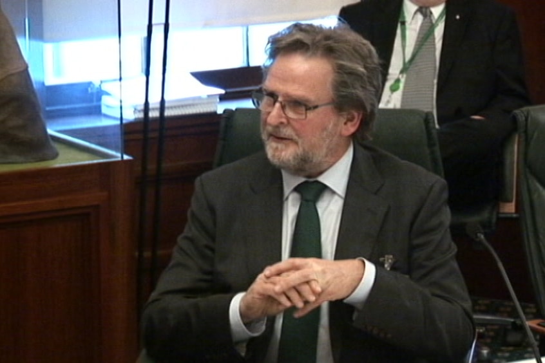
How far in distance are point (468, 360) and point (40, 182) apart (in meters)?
1.49

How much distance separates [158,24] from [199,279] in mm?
2696

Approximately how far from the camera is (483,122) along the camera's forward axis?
21.0ft

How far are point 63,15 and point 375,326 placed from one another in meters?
2.31

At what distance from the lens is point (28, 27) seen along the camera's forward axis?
5574 mm

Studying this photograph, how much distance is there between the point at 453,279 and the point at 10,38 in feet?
4.99

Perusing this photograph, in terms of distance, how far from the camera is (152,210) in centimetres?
650

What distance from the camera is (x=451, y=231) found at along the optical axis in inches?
259

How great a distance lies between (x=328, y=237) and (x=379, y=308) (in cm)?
39

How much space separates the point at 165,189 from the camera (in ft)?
21.4

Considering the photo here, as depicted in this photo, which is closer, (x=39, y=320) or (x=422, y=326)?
(x=422, y=326)

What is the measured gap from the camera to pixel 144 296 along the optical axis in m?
6.41

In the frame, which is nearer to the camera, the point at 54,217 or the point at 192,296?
the point at 192,296

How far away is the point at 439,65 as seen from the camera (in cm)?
672

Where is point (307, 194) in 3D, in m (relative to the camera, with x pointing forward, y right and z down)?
(4.37, 0.07, 0.03)

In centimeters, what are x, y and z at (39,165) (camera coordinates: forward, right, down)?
(532, -60, -4)

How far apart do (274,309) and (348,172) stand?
21.8 inches

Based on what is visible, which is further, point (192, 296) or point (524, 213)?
point (524, 213)

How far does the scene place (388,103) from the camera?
22.5 ft

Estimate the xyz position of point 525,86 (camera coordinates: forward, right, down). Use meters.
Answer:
(6.74, 0.82, -0.31)

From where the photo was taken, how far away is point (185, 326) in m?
4.11
